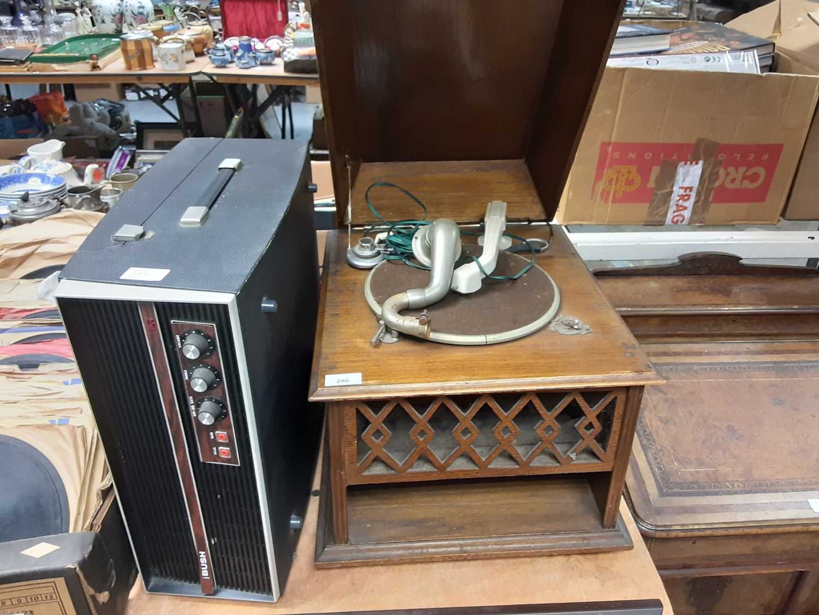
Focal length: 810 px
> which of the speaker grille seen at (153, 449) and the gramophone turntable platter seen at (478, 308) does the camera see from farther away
The gramophone turntable platter
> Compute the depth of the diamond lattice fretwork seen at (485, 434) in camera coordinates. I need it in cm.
107.4 centimeters
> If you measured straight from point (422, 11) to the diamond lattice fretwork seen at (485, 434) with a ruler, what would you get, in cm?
59.5 centimeters
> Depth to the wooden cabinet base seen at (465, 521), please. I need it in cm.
112.2 centimeters
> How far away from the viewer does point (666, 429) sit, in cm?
133.2 centimeters
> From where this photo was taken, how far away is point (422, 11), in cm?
113.7 centimeters
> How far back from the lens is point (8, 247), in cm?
136.7 centimeters
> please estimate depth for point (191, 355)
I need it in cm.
85.2 centimeters
